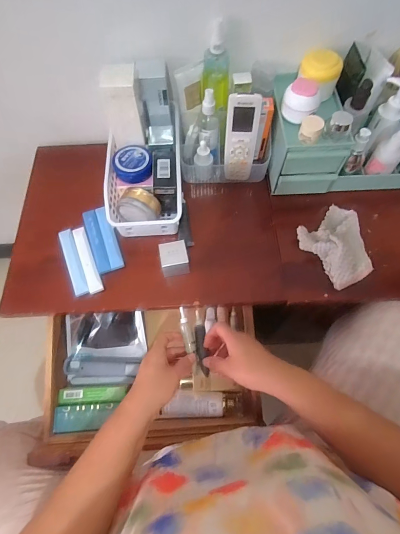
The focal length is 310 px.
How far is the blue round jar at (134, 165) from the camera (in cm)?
52.9
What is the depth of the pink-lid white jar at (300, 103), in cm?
48.8
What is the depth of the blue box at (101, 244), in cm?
54.1
